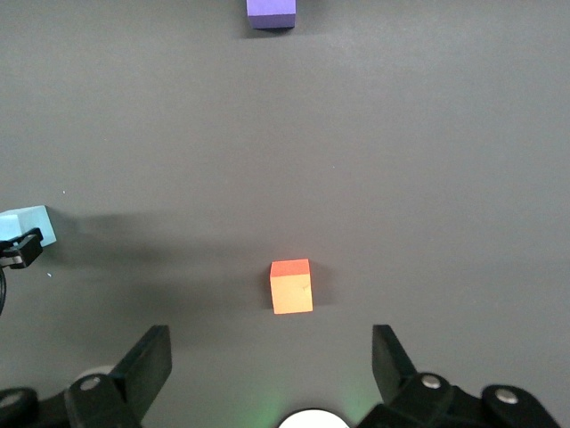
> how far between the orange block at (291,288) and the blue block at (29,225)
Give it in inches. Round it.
16
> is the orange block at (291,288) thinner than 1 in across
No
